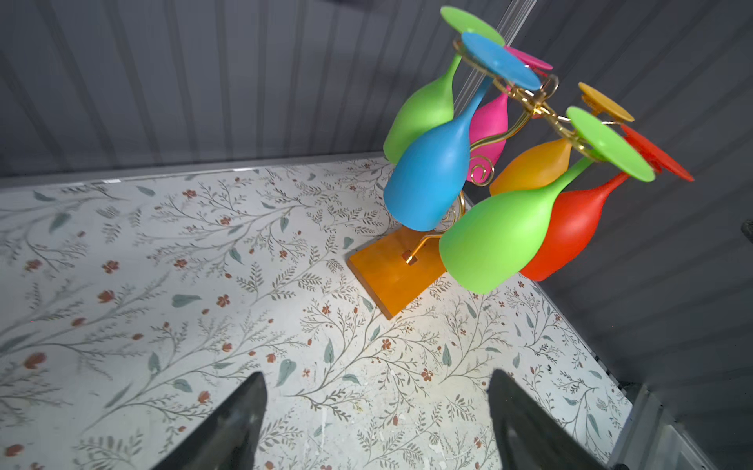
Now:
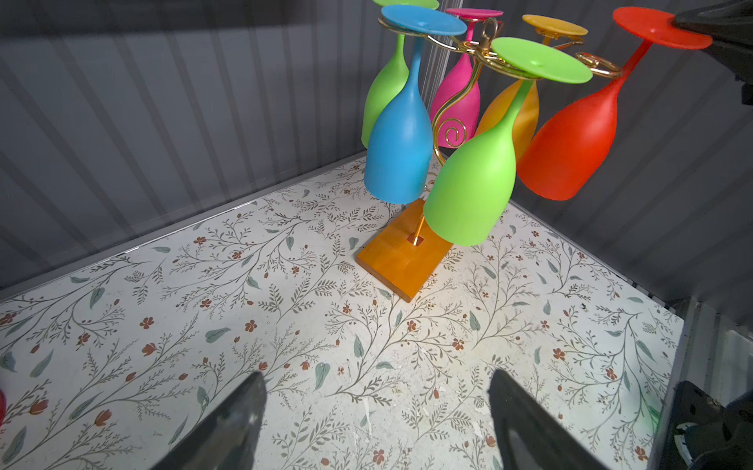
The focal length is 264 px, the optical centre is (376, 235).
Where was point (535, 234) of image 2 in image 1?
[521, 285]
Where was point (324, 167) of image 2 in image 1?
[336, 156]
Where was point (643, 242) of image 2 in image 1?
[615, 322]
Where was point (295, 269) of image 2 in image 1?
[283, 253]
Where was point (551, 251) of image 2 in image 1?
[531, 305]
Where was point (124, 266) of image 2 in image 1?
[99, 198]
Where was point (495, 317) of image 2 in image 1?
[467, 357]
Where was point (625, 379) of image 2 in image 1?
hidden
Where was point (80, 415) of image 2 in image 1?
[10, 350]
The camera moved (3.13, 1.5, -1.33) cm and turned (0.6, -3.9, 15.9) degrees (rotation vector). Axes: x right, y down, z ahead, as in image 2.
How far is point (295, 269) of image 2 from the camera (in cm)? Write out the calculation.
Same point in image 1: (283, 253)
Lens distortion: small
Without the rotation = (283, 253) rotated by (-0.6, 3.9, -15.9) degrees = (311, 277)
Shift in x = 311 − 295 = 16 px
Pixels from centre = 311 − 376 = -65 px
Depth = (focal length × move right − pixels from centre × move ahead) / shift = (264 × 3.13 − (-65) × (-1.33)) / 16 = (826.32 − 86.45) / 16 = 739.87 / 16 = 46.2 cm
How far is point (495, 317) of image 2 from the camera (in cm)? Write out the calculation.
Same point in image 1: (467, 357)
Lens distortion: small, but non-square pixels can throw off triangulation
Depth by eye ≈ 44.7 cm
